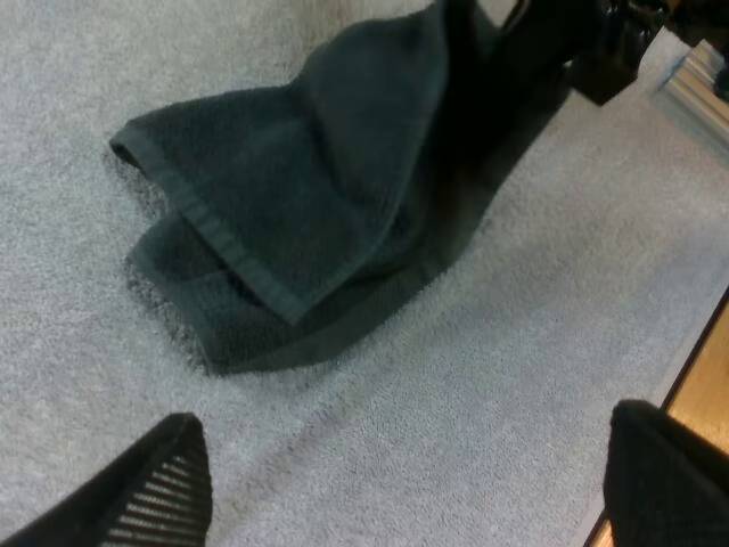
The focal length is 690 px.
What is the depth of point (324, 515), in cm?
32.0
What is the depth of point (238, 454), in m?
0.319
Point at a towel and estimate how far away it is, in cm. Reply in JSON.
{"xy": [325, 193], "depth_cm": 37.4}
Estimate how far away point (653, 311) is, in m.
0.442
